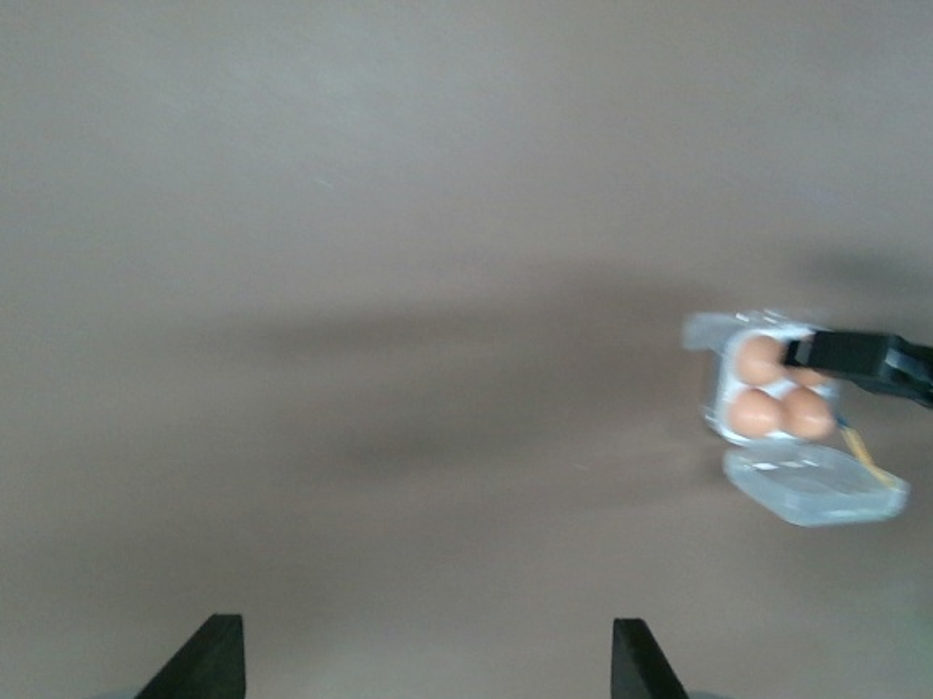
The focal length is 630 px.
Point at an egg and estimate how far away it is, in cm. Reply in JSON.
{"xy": [753, 415], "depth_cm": 51.1}
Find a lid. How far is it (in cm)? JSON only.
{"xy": [814, 485], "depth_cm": 48.3}
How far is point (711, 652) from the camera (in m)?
0.638
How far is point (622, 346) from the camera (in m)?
0.518
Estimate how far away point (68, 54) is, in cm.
39.1
